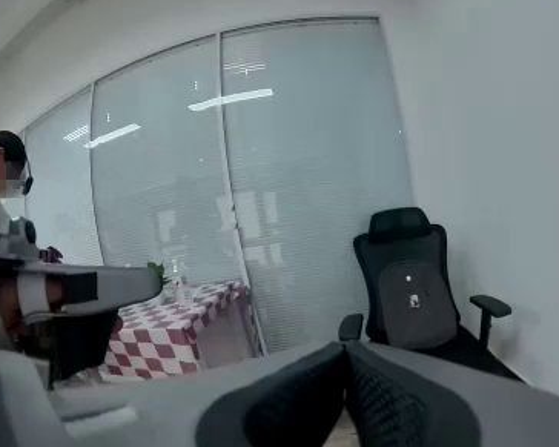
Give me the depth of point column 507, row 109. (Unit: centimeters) Approx. 62.6 cm.
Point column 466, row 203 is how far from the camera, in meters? Approx. 1.048 m.
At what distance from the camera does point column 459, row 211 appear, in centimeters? Approx. 111.4 cm.
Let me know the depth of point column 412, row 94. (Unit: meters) Approx. 1.216 m.
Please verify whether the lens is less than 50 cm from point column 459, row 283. No.
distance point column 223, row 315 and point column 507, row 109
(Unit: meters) Approx. 1.863 m.
